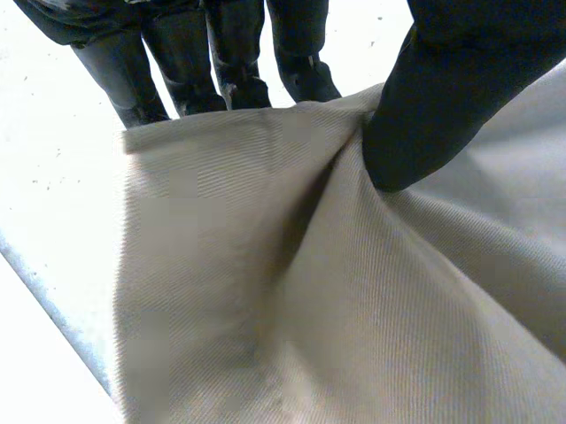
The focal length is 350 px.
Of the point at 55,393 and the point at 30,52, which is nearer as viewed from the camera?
the point at 55,393

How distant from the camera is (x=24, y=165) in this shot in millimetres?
755

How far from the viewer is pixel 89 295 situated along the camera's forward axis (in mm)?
699

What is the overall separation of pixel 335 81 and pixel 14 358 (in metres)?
0.789

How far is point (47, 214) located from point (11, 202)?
87 mm

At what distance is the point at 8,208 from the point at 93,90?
31.4cm

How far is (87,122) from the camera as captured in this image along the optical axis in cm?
76.3

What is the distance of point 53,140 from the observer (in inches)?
29.97

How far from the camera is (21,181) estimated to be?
749mm

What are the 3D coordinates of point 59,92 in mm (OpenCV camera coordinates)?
(-504, -270, 781)

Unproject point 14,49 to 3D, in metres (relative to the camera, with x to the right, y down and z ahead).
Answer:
(-0.626, -0.380, 0.809)

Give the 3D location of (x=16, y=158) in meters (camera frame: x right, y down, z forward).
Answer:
(-0.586, -0.117, 0.759)

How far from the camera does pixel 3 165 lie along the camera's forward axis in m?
0.758

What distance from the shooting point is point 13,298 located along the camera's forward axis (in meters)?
0.657

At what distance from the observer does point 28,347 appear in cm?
61.2

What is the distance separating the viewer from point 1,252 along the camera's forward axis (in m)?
0.716

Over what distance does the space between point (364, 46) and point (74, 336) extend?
84.7 centimetres

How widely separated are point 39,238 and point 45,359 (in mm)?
251

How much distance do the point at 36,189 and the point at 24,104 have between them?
208 mm
